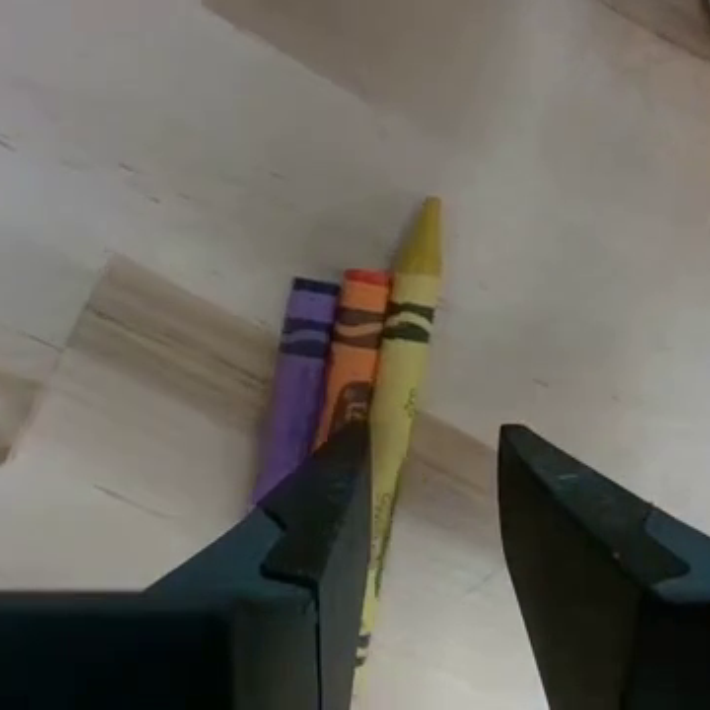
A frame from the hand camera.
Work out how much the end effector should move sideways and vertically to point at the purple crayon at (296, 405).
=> 2.6 cm to the left, then 0.8 cm up
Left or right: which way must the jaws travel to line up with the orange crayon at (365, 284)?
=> left
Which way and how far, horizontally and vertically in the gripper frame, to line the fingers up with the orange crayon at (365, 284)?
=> 1.4 cm to the left, then 2.8 cm up
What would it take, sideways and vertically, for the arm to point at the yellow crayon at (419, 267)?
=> 0.5 cm to the left, then 3.1 cm up
